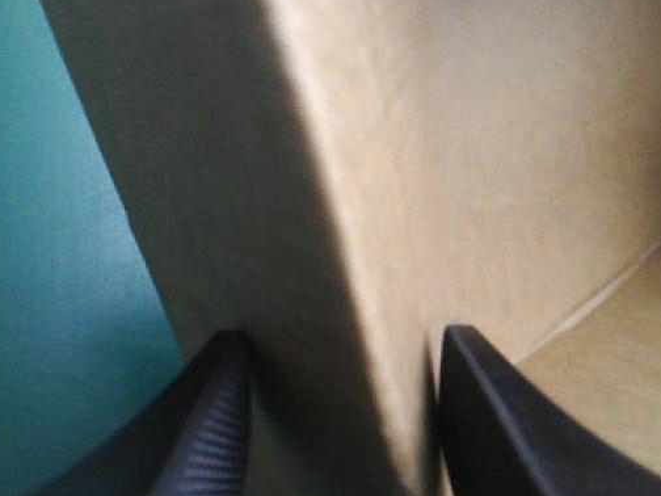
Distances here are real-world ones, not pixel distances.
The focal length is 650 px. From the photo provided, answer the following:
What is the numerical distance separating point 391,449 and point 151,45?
0.073 meters

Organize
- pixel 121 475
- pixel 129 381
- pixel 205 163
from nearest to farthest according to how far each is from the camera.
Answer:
pixel 121 475, pixel 205 163, pixel 129 381

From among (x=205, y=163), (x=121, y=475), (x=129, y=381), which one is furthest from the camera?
(x=129, y=381)

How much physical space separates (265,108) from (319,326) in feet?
0.117

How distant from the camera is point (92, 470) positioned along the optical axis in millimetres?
76

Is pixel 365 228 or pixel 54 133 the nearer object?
pixel 365 228

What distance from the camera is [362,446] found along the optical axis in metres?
0.110

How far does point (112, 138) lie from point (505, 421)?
84 mm

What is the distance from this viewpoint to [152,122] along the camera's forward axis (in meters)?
0.108

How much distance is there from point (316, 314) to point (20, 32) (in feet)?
1.154

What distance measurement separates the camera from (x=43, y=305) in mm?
341

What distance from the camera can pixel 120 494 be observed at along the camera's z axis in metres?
0.070

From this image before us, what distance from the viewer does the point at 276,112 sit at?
0.085 meters

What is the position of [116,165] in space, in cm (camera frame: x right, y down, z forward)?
(-4.1, -1.6, 12.4)

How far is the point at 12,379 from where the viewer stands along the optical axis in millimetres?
328

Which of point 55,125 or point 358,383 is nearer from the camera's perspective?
point 358,383

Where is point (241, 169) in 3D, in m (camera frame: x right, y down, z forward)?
(-0.013, -0.012, 0.097)

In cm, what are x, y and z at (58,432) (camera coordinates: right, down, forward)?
(-13.2, 8.9, 32.8)

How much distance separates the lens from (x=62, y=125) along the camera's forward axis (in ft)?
1.205

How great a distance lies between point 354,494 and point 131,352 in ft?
0.827

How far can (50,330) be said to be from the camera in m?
0.339

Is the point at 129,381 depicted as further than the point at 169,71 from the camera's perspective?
Yes

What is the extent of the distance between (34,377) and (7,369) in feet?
0.043
